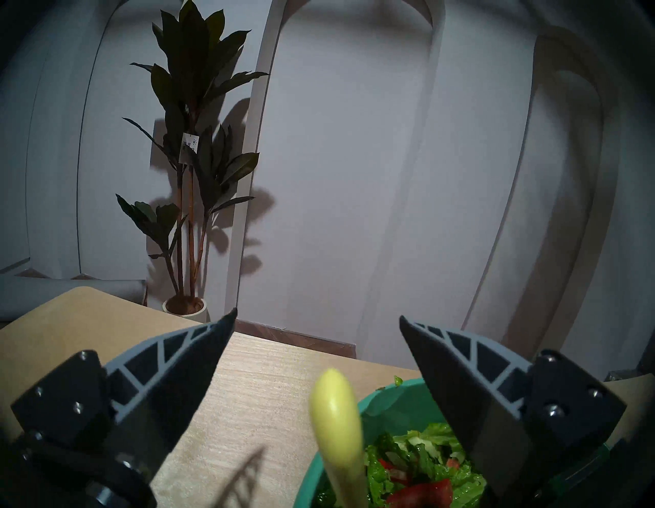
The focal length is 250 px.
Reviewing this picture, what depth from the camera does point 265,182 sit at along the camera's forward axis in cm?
135.9

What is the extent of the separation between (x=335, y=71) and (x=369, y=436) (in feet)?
4.814

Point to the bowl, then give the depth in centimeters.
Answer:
(397,400), 15.8 centimeters

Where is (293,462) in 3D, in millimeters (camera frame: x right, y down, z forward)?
(-21, 161, 169)

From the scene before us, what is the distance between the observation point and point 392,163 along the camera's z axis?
4.176ft

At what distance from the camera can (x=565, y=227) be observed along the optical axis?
1.290 m

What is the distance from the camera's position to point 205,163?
1053 millimetres

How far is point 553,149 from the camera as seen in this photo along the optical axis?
1.191 m

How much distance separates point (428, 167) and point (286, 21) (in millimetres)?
1066

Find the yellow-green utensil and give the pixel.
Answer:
[335, 408]

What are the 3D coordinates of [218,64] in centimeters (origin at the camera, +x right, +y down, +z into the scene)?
(-40.0, -73.0, 86.5)

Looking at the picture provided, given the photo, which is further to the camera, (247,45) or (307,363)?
(247,45)

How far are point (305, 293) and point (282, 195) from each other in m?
0.596

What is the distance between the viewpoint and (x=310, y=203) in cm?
136.8

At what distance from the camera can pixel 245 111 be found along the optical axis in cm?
108.2

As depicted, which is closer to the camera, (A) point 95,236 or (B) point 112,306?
(B) point 112,306

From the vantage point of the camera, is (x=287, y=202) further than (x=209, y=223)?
Yes

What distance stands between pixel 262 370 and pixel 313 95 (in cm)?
134.2

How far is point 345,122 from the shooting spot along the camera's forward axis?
4.088ft
